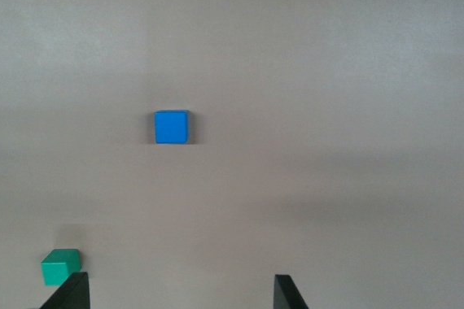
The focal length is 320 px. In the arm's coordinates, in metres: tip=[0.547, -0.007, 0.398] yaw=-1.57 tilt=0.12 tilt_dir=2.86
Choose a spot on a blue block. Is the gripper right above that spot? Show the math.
Blue block: at (172, 122)
Going straight down, the gripper lands at: (204, 149)
Gap right in the image ≈ -0.049 m
Gap up in the image ≈ 0.053 m
Image right, in the arm's axes = (cos(yaw), sin(yaw)) = (cos(-1.57), sin(-1.57)) = (0.001, -1.000)
Image up, in the arm's axes = (-sin(yaw), cos(yaw)) = (1.000, 0.001)
Move = gap right × image right + gap up × image up = -0.049 × (0.001, -1.000) + 0.053 × (1.000, 0.001) = (0.053, 0.049) m
New position = tip + move = (0.547, -0.007) + (0.053, 0.049) = (0.600, 0.042) m
Length of the move = √(0.053² + 0.049²) = 0.072 m
Lined up (within 0.02 m)? 0.072 ≥ 0.02, so no
